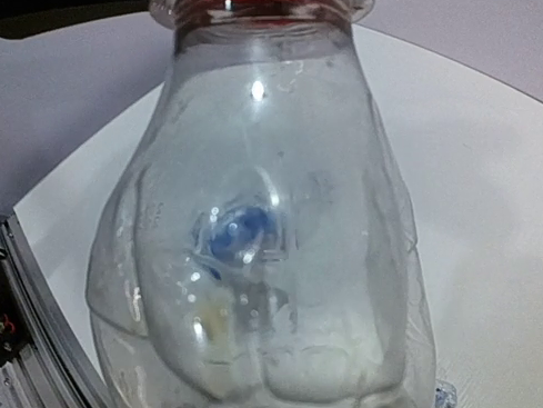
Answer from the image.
How far does the camera sit from the spot at [292, 147] in inches? Number only. 3.5
Quick one: depth of the spot at [87, 390] in inches? Number only. 14.2
How much farther off is the spot at [136, 87] than the spot at [461, 1] in inches? Number only. 7.0
How far apart are the spot at [160, 45] and the spot at [513, 322] in real space, point to point in inches? Number only. 28.4
30 inches — is the spot at [513, 322] closer than that to the camera? yes
Estimate the camera's range to the spot at [160, 45]. Use inches. Number only. 26.7
